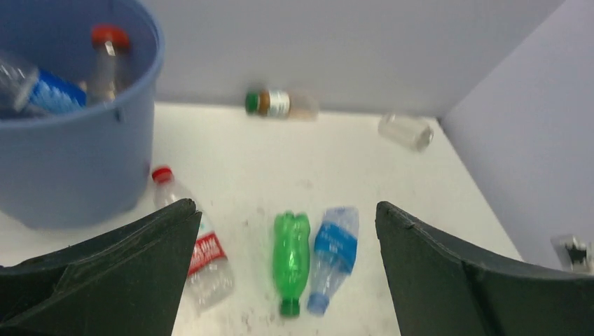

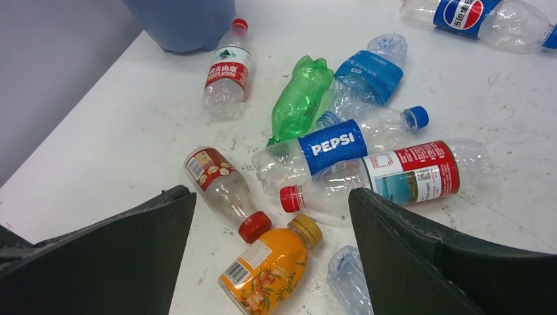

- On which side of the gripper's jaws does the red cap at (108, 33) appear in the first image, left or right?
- left
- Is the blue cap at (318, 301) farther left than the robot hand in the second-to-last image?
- no
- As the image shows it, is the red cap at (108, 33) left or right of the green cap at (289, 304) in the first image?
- left
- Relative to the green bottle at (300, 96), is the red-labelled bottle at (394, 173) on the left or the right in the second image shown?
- right
